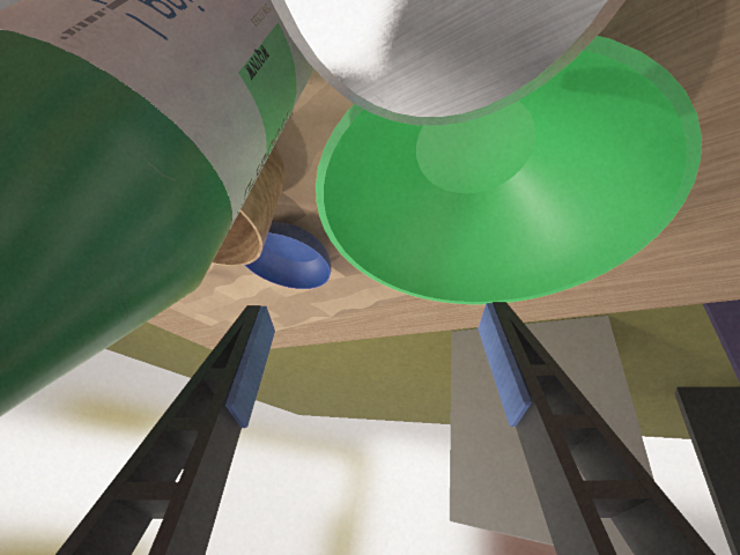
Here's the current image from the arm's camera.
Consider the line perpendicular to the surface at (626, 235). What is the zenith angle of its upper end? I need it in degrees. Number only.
72

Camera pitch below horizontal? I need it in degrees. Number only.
32

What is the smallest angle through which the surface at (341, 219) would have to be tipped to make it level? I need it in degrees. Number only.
67

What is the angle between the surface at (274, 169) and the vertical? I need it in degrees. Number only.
5

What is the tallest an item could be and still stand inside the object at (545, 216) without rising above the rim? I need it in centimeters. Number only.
6.3

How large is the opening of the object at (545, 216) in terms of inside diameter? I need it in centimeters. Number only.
15.8

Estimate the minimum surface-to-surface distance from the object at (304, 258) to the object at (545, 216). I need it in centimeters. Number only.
7.3

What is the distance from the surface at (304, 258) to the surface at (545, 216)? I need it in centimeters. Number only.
22.4

